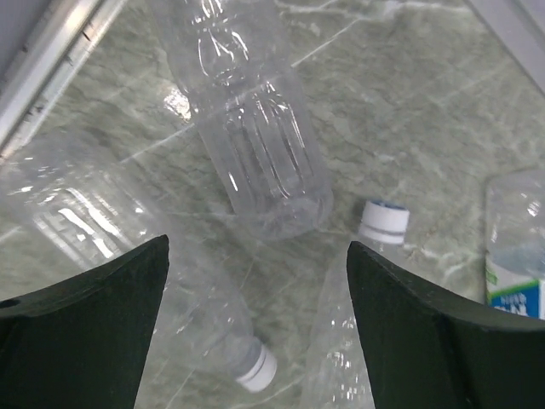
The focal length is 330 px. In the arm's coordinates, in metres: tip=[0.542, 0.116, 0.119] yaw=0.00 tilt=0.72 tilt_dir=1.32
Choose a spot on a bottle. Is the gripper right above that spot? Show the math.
Bottle: pixel (226, 46)
Where the gripper would land: (235, 206)
Gap right in the picture ≈ -0.006 m
Gap up in the picture ≈ 0.108 m
Picture right, in the arm's axes = (cos(yaw), sin(yaw)) = (cos(0.00), sin(0.00)) = (1.000, 0.000)
Picture up, in the arm's axes = (-sin(yaw), cos(yaw)) = (0.000, 1.000)
Move = gap right × picture right + gap up × picture up = -0.006 × (1.000, 0.000) + 0.108 × (0.000, 1.000) = (-0.006, 0.108) m
New position = tip + move = (0.542, 0.116) + (-0.006, 0.108) = (0.536, 0.224) m
Length of the move = √((-0.006)² + 0.108²) = 0.108 m
Lined up (within 0.02 m)? 0.108 ≥ 0.02, so no
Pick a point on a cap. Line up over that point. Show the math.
Cap: pixel (385, 219)
Where the gripper would land: (235, 206)
Gap right in the picture ≈ 0.094 m
Gap up in the picture ≈ -0.003 m
Picture right, in the arm's axes = (cos(yaw), sin(yaw)) = (cos(0.00), sin(0.00)) = (1.000, 0.000)
Picture up, in the arm's axes = (-sin(yaw), cos(yaw)) = (0.000, 1.000)
Move = gap right × picture right + gap up × picture up = 0.094 × (1.000, 0.000) + (-0.003) × (0.000, 1.000) = (0.094, -0.003) m
New position = tip + move = (0.542, 0.116) + (0.094, -0.003) = (0.636, 0.113) m
Length of the move = √(0.094² + (-0.003)²) = 0.094 m
Already lined up (within 0.02 m)? 0.094 ≥ 0.02, so no
